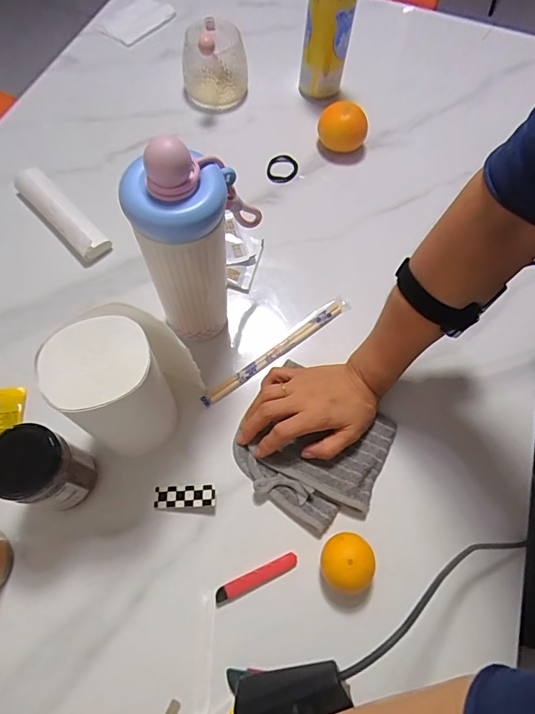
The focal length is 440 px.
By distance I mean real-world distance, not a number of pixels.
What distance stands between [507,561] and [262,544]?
0.782 ft

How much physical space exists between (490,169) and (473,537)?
1.127 ft

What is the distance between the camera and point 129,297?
1.745 ft

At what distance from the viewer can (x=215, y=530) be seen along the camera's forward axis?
0.42m

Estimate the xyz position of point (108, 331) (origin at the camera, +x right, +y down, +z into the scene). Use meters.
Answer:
(-0.121, -0.019, 0.331)

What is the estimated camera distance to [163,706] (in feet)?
1.21

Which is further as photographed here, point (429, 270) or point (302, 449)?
point (302, 449)

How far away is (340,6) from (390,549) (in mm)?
660

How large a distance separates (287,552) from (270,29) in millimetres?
908

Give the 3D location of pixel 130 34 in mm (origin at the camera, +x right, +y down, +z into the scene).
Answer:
(-235, -550, 736)

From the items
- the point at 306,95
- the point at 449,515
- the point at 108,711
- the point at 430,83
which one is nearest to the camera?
the point at 108,711

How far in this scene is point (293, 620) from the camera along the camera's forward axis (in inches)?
15.87

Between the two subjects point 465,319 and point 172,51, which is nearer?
point 465,319

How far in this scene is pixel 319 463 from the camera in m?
0.45

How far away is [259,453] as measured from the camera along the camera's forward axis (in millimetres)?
445

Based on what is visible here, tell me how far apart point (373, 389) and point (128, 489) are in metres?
0.27

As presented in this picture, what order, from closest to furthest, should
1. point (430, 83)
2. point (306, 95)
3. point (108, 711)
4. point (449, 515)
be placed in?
point (108, 711) → point (449, 515) → point (306, 95) → point (430, 83)

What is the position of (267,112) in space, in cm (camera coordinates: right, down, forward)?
(0.0, -39.1, 69.0)

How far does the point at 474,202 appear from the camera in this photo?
30.4 centimetres

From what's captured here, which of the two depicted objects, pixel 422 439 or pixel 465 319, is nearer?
pixel 465 319

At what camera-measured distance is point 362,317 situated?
22.90 inches

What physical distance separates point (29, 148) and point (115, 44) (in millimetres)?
233

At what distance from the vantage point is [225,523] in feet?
1.40
